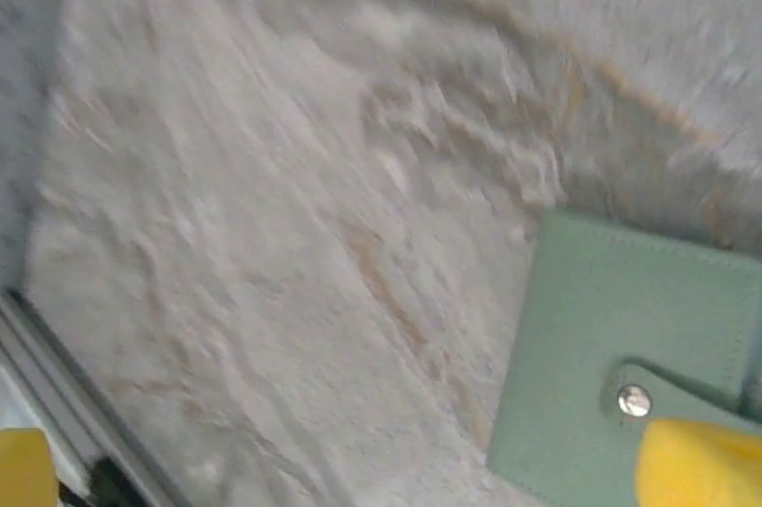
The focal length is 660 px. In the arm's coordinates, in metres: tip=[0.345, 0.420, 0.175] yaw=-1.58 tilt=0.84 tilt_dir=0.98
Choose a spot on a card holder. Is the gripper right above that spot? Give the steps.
Card holder: at (633, 376)
Where the gripper would land: (674, 306)
Gap right in the picture ≈ -0.011 m
Gap up in the picture ≈ -0.023 m
Picture right, in the arm's axes = (cos(yaw), sin(yaw)) = (cos(-1.58), sin(-1.58)) = (-0.009, -1.000)
Picture up, in the arm's axes = (-sin(yaw), cos(yaw)) = (1.000, -0.009)
Move = gap right * picture right + gap up * picture up = -0.011 * (-0.009, -1.000) + (-0.023) * (1.000, -0.009) = (-0.023, 0.011) m
Goal = tip + move = (0.345, 0.420) + (-0.023, 0.011) = (0.322, 0.431) m
Length of the move = sqrt((-0.023)^2 + 0.011^2) = 0.025 m
Lined up (within 0.02 m)? 0.025 >= 0.02, so no
